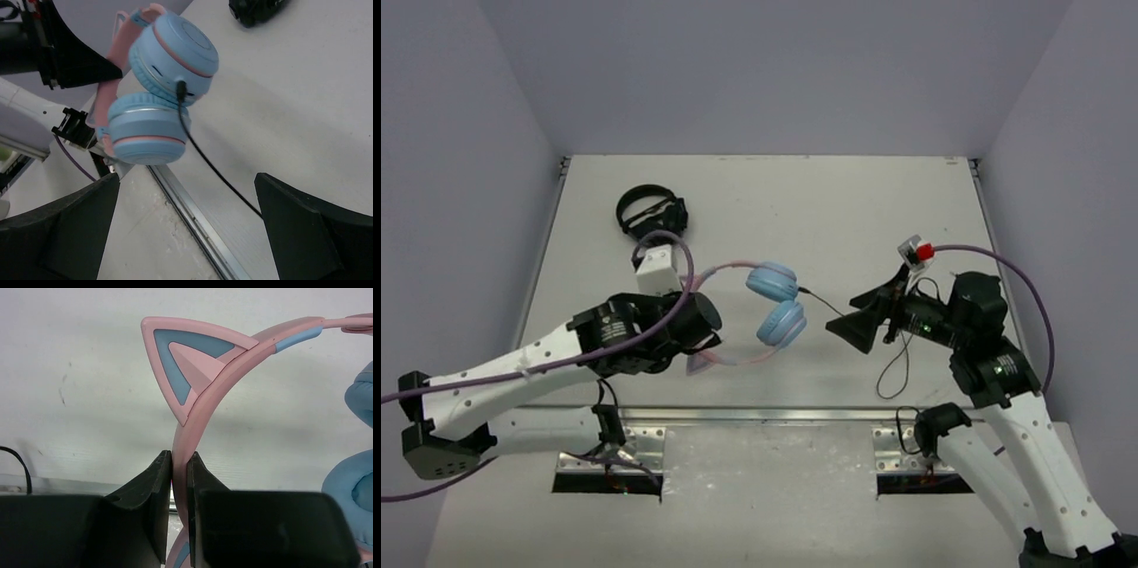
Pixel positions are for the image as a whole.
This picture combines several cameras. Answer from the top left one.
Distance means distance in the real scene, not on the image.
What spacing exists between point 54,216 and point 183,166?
41.1 centimetres

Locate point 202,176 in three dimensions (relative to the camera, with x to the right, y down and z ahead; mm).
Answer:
(26, 70, 455)

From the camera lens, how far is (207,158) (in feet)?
1.522

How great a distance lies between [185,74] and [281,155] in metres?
0.272

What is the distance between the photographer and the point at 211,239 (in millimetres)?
394

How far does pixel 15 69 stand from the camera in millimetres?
264

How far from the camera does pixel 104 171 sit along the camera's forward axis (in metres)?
0.605

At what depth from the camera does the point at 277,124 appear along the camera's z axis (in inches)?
16.55

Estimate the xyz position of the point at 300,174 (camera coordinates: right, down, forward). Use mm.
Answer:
(179, 52, 364)

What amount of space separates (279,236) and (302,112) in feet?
1.138

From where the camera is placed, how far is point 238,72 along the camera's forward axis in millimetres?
519

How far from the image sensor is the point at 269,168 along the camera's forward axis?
394 mm

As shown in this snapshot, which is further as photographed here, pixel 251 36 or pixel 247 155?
pixel 251 36

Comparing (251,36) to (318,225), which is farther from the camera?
(251,36)

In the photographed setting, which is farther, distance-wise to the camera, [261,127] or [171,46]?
[261,127]

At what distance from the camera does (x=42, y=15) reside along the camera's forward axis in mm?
251

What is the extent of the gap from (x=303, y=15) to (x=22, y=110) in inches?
24.45
